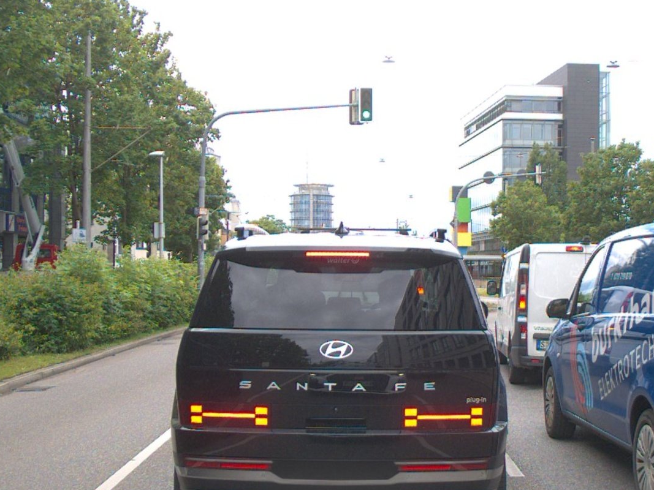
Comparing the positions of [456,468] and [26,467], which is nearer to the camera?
[456,468]

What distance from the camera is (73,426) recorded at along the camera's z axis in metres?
10.3

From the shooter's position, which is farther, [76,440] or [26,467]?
[76,440]

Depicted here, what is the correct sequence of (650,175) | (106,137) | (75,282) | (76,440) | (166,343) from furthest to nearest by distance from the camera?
(650,175), (106,137), (166,343), (75,282), (76,440)

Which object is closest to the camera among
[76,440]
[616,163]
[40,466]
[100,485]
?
[100,485]

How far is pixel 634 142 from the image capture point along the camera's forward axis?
2537 inches

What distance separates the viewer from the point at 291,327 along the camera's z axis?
4.90m

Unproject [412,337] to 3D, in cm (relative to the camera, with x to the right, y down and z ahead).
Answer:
(42, 43, 480)

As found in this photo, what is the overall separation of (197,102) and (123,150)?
15.1m

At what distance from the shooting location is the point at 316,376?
4.88m

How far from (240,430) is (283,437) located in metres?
0.21

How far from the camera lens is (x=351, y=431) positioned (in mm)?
4797

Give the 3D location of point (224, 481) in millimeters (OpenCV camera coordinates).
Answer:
(-493, 1087, 4778)

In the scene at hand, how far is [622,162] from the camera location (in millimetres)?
64641

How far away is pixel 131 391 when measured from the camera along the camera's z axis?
526 inches

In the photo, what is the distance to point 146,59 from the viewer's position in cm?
4480

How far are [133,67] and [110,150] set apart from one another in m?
4.57

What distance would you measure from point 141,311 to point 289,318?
17537 millimetres

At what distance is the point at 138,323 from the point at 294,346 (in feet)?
56.7

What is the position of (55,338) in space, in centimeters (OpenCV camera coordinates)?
(-474, 156, 1751)

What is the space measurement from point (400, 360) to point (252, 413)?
2.59 feet

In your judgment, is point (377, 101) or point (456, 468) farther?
point (377, 101)

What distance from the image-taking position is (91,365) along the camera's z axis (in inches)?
686
